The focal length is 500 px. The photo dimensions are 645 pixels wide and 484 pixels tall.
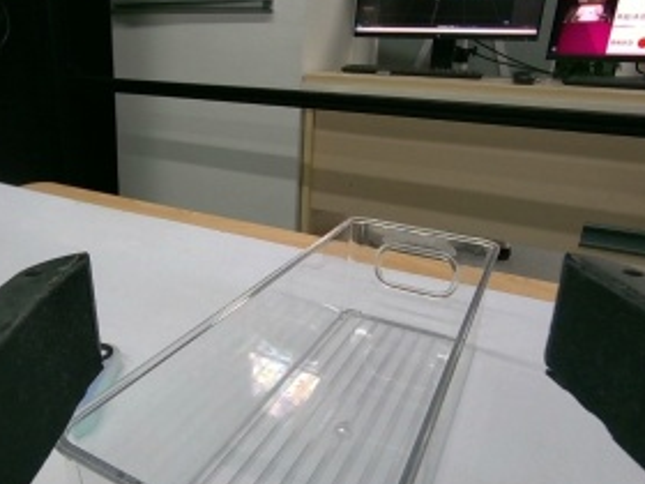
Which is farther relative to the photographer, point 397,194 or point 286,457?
point 397,194

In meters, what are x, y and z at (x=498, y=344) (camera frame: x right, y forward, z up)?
(0.116, 0.344, -0.068)

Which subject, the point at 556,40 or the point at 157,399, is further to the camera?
the point at 556,40

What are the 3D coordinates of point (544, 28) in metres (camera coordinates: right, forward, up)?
(0.707, 1.661, 0.683)

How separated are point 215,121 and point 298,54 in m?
0.378

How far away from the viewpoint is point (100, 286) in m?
0.386

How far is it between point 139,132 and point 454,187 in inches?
44.67

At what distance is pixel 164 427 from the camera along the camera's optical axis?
7.45 inches

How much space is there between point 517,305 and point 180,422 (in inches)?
11.54

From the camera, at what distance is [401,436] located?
25.4 cm

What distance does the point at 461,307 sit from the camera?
1.124 feet

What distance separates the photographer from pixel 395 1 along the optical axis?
5.713ft

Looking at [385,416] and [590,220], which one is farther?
[590,220]

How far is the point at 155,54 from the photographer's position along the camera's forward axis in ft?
5.430

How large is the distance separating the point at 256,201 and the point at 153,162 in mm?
450

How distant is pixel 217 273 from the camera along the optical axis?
427 mm

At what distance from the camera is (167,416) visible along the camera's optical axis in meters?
0.189

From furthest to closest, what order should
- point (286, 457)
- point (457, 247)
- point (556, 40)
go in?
point (556, 40) > point (457, 247) > point (286, 457)

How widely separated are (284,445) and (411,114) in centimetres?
98.3

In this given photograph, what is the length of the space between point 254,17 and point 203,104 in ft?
1.113

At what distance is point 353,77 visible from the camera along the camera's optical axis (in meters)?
1.457

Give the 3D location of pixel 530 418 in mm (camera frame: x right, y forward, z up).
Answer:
(110, 275, -93)

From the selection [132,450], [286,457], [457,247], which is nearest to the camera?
[132,450]
